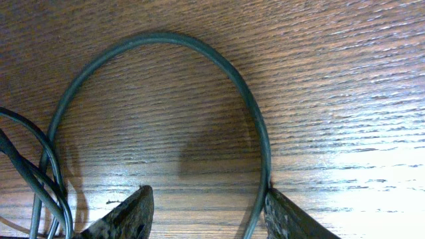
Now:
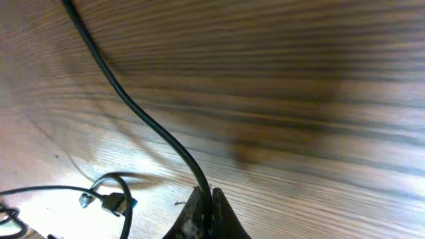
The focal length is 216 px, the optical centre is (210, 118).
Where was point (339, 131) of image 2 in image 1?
[207, 191]
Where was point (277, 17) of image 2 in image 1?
[155, 127]
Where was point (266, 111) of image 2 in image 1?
[162, 184]
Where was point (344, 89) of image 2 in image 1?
[201, 166]
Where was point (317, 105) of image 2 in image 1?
[190, 176]
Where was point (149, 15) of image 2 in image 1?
[69, 125]
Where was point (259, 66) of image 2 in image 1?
[151, 156]
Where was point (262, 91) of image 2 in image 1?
[156, 171]
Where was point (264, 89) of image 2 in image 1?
[157, 170]
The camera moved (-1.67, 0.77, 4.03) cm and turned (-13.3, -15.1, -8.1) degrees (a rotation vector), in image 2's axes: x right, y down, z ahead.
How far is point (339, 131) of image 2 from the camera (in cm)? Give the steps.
Same point in image 1: (207, 191)
Lens distortion: small
With the camera's turn undone = (207, 191) rotated by (13.3, 15.1, 8.1) degrees = (257, 142)
Shift in x = 257 - 339 = -82 px
Pixels from centre = 257 - 210 = 47 px
Depth = (focal length * move right - pixels from centre * move ahead) / shift = (216 * (-1.67) - 47 * 4.03) / (-82) = (-360.72 - 189.41) / (-82) = -550.13 / (-82) = 6.7 cm
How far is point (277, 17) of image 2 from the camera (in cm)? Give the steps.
Same point in image 1: (155, 127)
Lens distortion: small
With the camera's turn undone = (155, 127) rotated by (13.3, 15.1, 8.1) degrees = (215, 73)
Shift in x = 215 - 277 = -62 px
Pixels from centre = 215 - 210 = 5 px
Depth = (focal length * move right - pixels from centre * move ahead) / shift = (216 * (-1.67) - 5 * 4.03) / (-62) = (-360.72 - 20.15) / (-62) = -380.87 / (-62) = 6.1 cm
